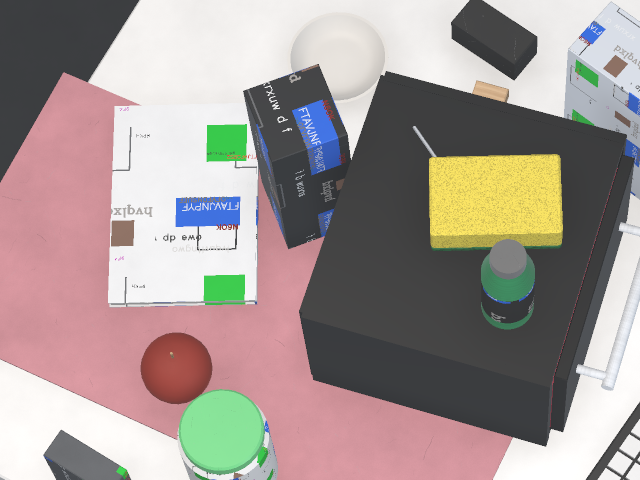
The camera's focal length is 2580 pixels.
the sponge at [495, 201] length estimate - 0.1m
